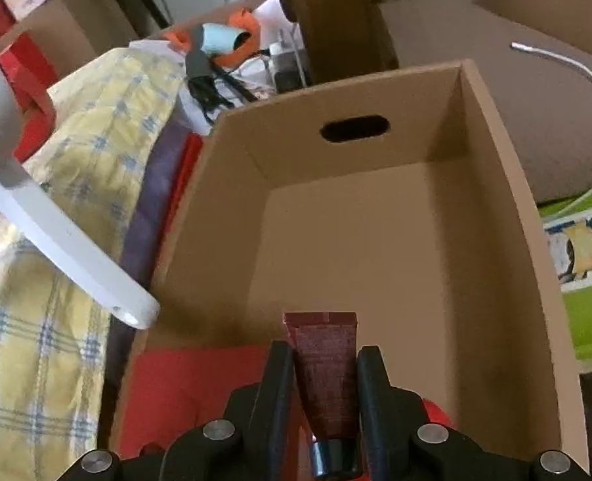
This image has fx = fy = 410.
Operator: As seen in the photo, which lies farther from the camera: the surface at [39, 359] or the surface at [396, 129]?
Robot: The surface at [396, 129].
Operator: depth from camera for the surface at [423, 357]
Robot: Roughly 10.3 inches.
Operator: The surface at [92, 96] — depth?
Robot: Roughly 10.8 inches.
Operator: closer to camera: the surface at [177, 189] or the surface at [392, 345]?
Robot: The surface at [392, 345].
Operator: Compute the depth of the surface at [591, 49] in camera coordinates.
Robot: Roughly 14.1 inches.
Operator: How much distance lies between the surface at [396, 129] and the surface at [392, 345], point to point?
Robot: Roughly 7.6 inches.
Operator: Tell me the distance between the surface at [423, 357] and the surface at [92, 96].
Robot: Roughly 12.5 inches.
